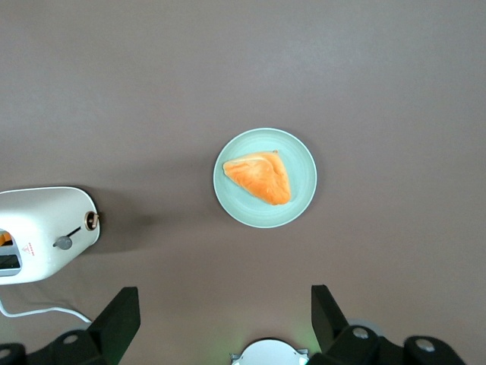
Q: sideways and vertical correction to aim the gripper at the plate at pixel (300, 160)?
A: Right by 0.112 m, up by 0.044 m.
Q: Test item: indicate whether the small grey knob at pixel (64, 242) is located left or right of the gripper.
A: Left.
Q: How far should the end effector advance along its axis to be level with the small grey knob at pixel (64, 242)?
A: About 0.317 m.
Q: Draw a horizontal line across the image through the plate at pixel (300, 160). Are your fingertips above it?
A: No.
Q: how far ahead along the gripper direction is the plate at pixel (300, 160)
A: About 0.425 m.
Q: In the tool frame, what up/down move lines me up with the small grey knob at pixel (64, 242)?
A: Down by 0.086 m.
